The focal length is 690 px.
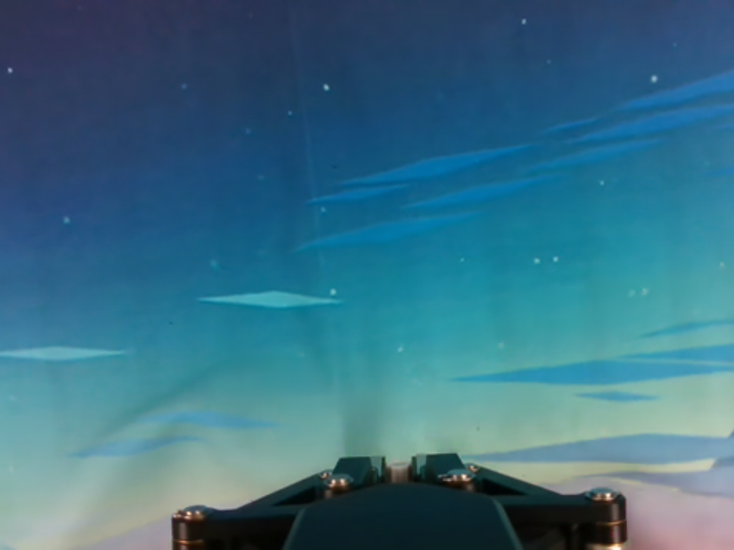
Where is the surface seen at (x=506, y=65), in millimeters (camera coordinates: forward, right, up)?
(307, 62, 93)

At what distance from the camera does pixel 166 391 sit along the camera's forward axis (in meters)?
0.32

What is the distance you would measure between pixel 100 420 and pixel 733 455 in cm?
28.4

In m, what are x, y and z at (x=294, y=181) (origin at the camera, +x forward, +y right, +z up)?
(0.312, -0.032, 0.042)

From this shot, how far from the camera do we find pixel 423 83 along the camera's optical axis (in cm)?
30.9

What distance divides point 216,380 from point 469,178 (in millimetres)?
145

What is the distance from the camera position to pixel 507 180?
308 millimetres

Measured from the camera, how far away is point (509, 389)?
30.8cm

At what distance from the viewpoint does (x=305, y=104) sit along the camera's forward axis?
31.1cm

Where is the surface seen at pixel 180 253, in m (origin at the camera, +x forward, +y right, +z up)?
(0.314, -0.083, 0.010)

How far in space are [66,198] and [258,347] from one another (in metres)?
0.11

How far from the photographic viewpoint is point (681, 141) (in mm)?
304

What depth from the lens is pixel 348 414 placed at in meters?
0.31

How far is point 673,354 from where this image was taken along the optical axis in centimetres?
30.4

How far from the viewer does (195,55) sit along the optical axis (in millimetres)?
313

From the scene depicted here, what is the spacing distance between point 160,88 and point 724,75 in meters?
0.25

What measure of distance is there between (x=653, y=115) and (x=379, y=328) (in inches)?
6.11

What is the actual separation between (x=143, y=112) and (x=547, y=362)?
21.2 centimetres
